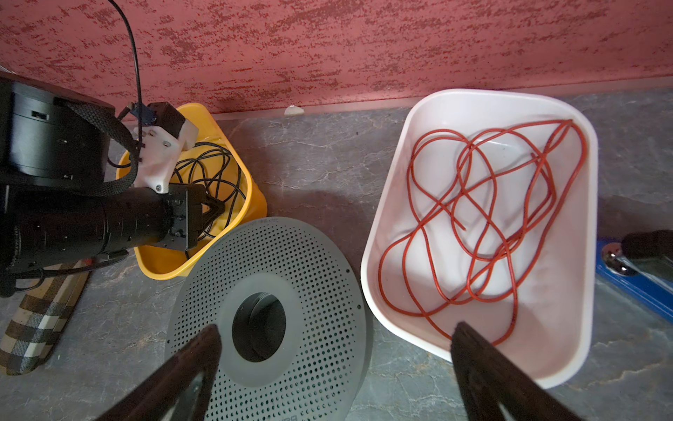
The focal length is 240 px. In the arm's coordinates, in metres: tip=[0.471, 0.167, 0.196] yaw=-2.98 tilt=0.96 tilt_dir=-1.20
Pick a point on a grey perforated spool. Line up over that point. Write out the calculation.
Grey perforated spool: at (277, 258)
Where the gripper would land: (368, 334)
Gap right in the image ≈ -0.087 m
Gap up in the image ≈ 0.065 m
Image right, in the arm's axes = (cos(yaw), sin(yaw)) = (cos(-2.98), sin(-2.98)) = (-0.987, -0.161)
Image up, in the arm's axes = (-sin(yaw), cos(yaw)) = (0.161, -0.987)
Move = gap right × image right + gap up × image up = -0.087 × (-0.987, -0.161) + 0.065 × (0.161, -0.987) = (0.096, -0.050) m
Target = tip + move = (0.471, 0.167) + (0.096, -0.050) = (0.567, 0.117) m
Distance to move = √(0.096² + (-0.050)²) = 0.108 m
Lined up before moving (within 0.02 m)? 0.108 ≥ 0.02, so no
